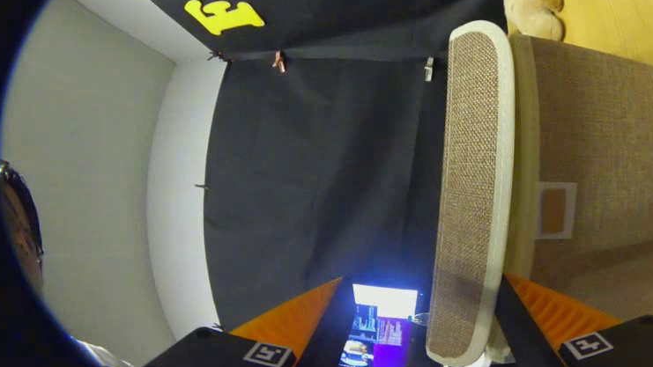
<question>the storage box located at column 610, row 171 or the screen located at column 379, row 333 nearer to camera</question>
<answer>the storage box</answer>
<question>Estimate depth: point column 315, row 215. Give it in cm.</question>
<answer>about 125 cm</answer>
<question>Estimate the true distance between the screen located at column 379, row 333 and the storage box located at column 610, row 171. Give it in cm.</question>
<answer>about 122 cm</answer>
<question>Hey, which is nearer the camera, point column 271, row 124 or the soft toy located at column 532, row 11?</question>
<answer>the soft toy located at column 532, row 11</answer>
